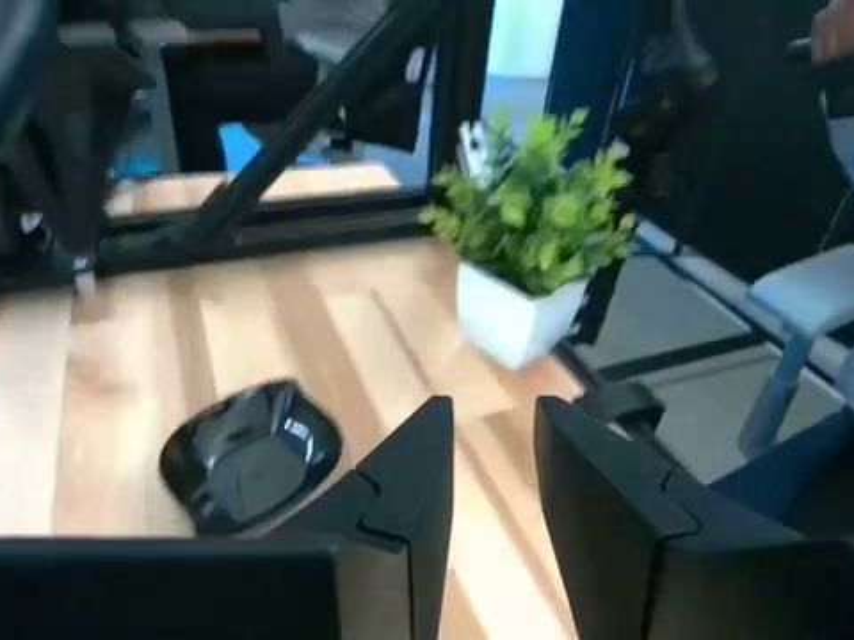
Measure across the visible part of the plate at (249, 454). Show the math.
True size ≈ 8.3 cm
Edge pixels: (177, 498), (326, 415)
Apparent size = √((326 - 177)² + (498 - 415)²) = 171 px
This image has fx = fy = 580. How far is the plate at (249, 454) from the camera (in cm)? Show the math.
Distance = focal length × true size / apparent size = 580 × 8.3 / 171 = 28.2 cm
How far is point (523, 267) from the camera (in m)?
0.352
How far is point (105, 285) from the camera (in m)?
0.441
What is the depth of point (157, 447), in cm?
32.3
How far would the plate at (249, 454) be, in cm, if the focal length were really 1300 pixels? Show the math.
Distance = focal length × true size / apparent size = 1300 × 8.3 / 171 = 63.1 cm
